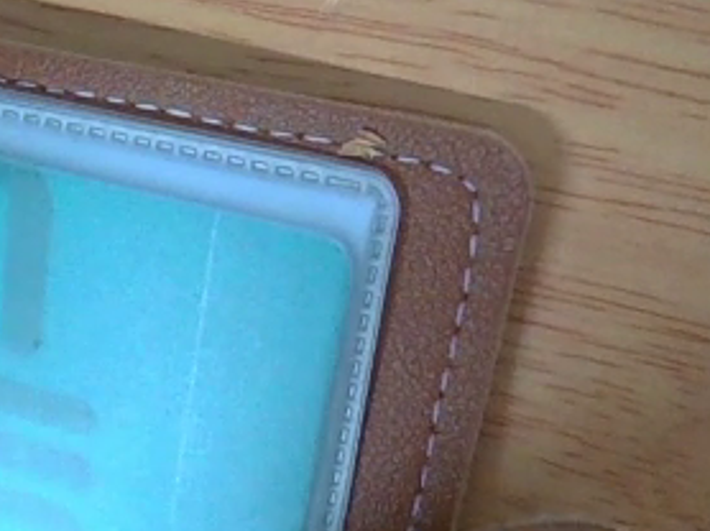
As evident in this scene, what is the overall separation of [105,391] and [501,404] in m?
0.035

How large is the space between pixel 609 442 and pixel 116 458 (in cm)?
4.4

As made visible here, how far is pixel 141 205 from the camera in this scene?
0.281 ft

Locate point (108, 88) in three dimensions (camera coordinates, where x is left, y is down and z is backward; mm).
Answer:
(22, -16, -88)

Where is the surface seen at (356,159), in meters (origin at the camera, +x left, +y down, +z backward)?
(0.000, -0.009, -0.083)

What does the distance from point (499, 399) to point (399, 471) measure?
10 mm

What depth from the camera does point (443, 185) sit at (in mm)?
82

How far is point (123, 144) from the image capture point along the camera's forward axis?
8.6 cm

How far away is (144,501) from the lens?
0.091m

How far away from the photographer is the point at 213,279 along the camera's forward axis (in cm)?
8.6

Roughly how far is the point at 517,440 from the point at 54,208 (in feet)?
0.148

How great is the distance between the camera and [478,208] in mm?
82

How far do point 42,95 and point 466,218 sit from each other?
0.039 meters

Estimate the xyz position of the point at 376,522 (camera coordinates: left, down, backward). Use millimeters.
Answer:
(-2, 23, -87)

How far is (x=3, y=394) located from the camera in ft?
0.303

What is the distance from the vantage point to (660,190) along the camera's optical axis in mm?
79

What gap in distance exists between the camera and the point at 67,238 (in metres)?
0.088
